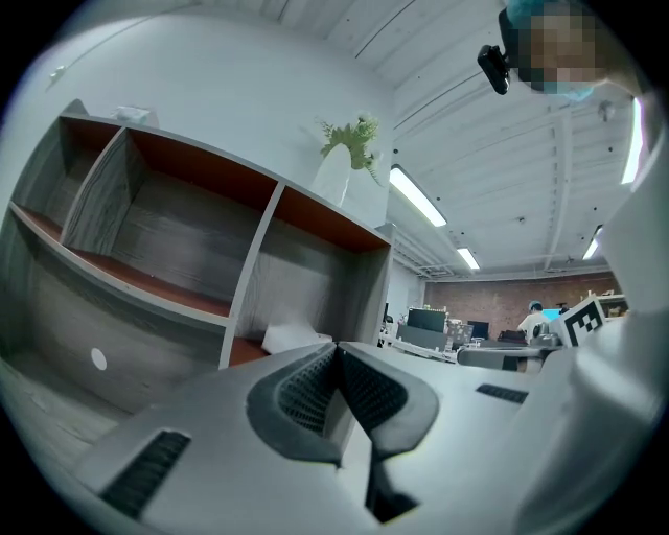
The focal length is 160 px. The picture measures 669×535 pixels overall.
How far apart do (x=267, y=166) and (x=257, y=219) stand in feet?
0.47

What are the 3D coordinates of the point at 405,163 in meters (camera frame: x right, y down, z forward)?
(0.861, -1.288, 1.633)

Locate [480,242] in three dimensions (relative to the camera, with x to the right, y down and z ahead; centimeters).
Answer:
(295.9, -51.5, 251.9)

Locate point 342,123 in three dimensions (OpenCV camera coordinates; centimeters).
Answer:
(2.8, -53.6, 46.3)

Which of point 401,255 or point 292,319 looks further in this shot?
point 401,255

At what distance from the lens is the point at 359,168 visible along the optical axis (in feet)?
1.16

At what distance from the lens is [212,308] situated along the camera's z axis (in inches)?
7.12

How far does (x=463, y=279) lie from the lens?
3.73m

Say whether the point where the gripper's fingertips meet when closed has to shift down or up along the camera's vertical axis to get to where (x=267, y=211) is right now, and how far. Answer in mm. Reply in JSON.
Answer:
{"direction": "up", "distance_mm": 130}

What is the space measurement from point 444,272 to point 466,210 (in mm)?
2501

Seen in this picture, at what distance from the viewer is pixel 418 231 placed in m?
2.89

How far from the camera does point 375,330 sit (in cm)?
29.5

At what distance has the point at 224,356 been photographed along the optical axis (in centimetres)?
15.4

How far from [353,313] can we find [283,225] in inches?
10.28

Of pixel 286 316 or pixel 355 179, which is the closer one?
pixel 286 316

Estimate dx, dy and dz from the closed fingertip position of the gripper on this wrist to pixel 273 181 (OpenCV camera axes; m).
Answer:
(-0.099, -0.183, 0.098)

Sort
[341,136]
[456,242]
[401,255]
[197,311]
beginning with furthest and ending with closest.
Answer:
[401,255] → [456,242] → [341,136] → [197,311]

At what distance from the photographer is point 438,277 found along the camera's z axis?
424.6cm

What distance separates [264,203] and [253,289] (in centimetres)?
17.2

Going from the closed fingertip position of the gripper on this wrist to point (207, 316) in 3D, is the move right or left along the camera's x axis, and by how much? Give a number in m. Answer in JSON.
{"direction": "left", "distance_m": 0.158}

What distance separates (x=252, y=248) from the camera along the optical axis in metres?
0.18

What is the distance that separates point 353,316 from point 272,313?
0.18 metres

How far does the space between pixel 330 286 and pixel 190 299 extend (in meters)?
0.29

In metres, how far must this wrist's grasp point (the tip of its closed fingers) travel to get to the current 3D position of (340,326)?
0.30

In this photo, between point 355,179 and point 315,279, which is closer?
point 315,279

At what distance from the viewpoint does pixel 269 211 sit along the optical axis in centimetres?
19.9

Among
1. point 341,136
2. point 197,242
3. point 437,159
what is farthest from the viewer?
point 437,159
